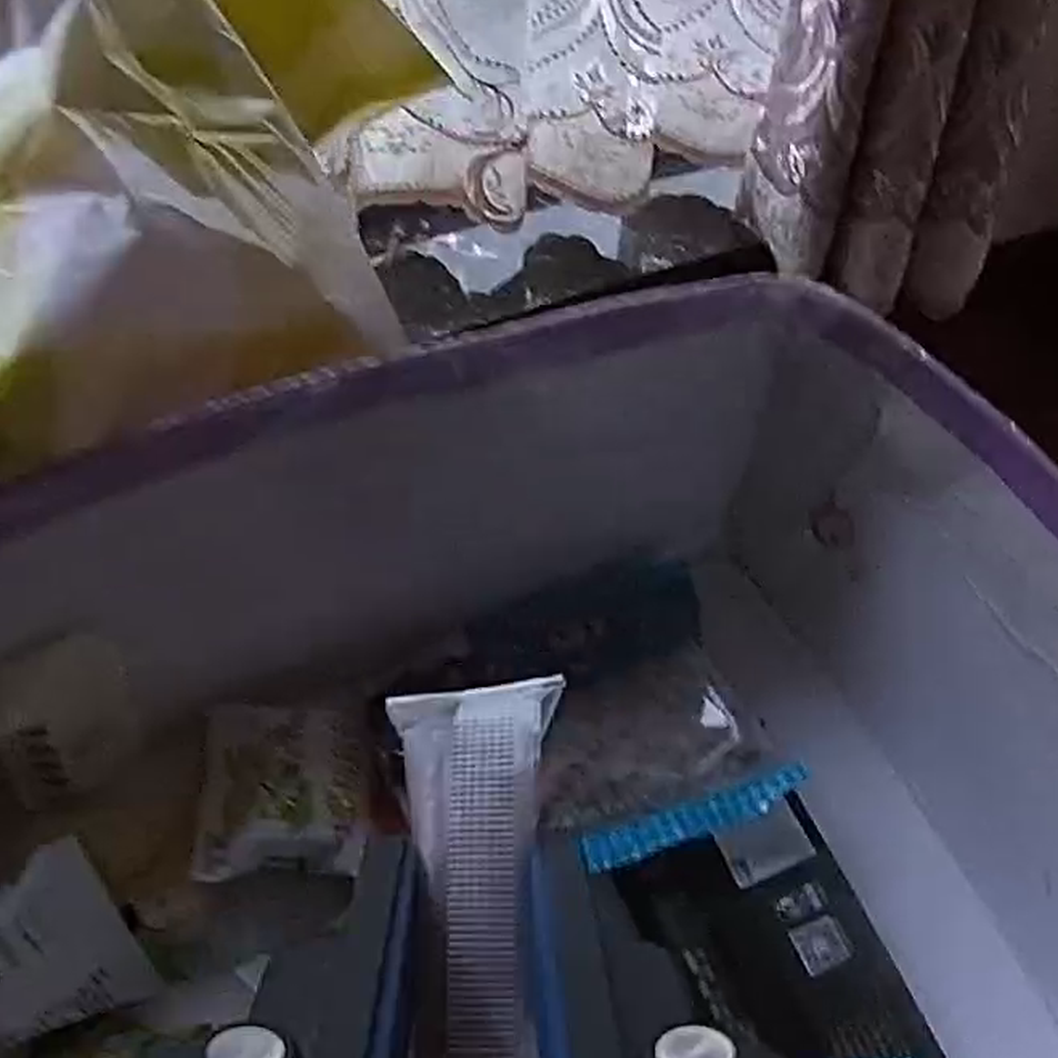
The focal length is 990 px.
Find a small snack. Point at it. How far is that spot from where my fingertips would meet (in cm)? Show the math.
Where the fingertips would meet: pixel (485, 886), depth: about 12.9 cm
Small snack: pixel (280, 766), depth: about 25.4 cm
Forward = object depth - fingertip depth = 25.4 - 12.9 = 12.5 cm
Right of the fingertips: about -5.3 cm
Down from the fingertips: about 0.4 cm
Total distance = sqrt(forward^2 + right^2 + down^2) = sqrt(12.5^2 + (-5.3)^2 + 0.4^2) = 13.6 cm
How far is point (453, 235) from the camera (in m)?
1.058
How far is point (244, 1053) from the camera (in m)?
0.075
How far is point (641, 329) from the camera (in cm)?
23.5
